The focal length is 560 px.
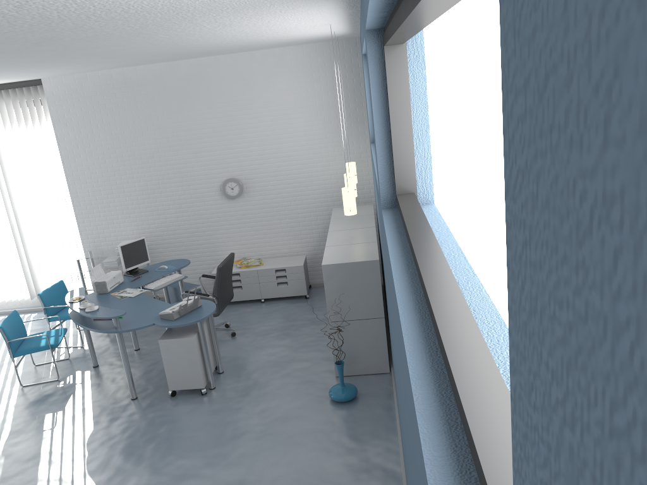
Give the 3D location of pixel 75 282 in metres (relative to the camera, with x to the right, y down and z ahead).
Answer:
(-3.62, 0.59, 8.18)

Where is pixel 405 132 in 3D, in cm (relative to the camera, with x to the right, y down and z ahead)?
(44, -58, 299)

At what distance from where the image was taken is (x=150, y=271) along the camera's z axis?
6871 mm

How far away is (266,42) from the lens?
5.98 meters

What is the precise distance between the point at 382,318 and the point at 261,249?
300 centimetres

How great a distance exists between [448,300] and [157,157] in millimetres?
6559

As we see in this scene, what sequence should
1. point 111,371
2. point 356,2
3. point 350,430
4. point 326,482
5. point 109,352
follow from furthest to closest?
point 109,352 → point 111,371 → point 350,430 → point 326,482 → point 356,2

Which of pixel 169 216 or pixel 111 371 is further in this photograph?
pixel 169 216

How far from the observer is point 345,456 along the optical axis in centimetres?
424

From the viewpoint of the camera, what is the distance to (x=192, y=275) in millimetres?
7944

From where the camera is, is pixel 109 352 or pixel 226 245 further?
pixel 226 245

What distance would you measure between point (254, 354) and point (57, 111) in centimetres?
426

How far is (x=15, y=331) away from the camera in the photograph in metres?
6.06

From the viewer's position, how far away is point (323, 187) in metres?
7.47

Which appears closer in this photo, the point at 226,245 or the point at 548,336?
the point at 548,336

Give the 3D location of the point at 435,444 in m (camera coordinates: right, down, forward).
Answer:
(0.23, 0.41, 1.15)

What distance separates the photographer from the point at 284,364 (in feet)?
18.9

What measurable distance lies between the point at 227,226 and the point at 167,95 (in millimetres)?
1875

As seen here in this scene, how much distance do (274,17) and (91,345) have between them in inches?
163

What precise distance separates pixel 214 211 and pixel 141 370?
2481mm

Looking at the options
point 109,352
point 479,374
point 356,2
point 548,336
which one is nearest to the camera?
point 548,336

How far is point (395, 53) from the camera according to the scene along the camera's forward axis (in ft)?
9.44

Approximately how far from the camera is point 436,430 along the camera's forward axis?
1.19 meters
